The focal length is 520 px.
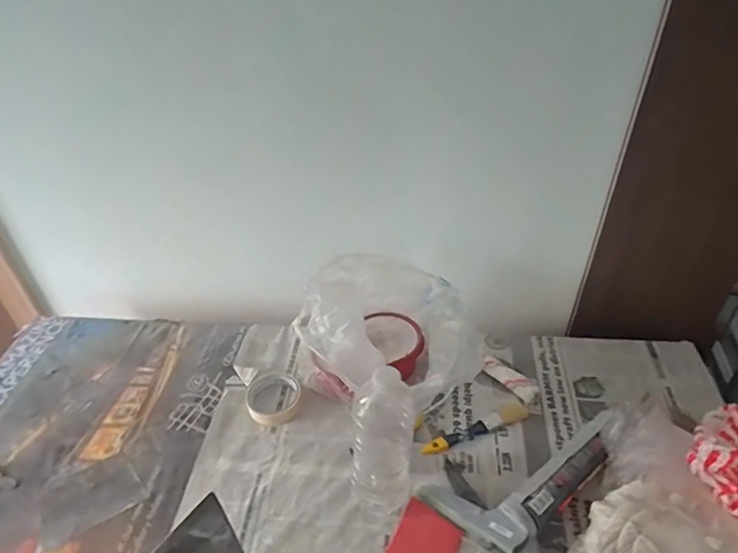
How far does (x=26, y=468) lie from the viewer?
2.565 feet

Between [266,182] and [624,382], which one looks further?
[266,182]

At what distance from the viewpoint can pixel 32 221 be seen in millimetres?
1067

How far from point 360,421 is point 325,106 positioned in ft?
2.041

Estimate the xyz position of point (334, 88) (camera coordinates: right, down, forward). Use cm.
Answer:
(-6.2, -33.5, 92.5)

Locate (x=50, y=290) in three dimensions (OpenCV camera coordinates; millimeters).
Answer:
(-701, 31, 1143)

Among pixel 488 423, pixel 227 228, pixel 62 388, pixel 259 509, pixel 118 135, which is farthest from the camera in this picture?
pixel 227 228

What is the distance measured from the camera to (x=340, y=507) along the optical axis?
2.363 feet

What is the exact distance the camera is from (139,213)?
110.9 centimetres

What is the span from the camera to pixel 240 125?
992 millimetres

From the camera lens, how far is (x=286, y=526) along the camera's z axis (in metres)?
0.700

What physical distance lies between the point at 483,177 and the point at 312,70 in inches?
15.05

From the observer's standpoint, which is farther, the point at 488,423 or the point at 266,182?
the point at 266,182

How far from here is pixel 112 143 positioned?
1.030m

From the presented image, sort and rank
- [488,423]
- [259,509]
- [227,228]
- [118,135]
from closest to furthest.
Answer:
[259,509], [488,423], [118,135], [227,228]

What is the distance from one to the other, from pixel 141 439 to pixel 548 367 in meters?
0.682

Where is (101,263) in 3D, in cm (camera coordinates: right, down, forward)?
(-59.0, -2.9, 114.7)

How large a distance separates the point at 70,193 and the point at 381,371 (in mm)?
831

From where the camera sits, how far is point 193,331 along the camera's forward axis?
100.5 cm

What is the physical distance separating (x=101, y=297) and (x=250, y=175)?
44.9 cm

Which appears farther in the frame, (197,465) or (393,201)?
(393,201)

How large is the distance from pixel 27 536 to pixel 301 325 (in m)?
0.464

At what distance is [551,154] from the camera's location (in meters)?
0.879
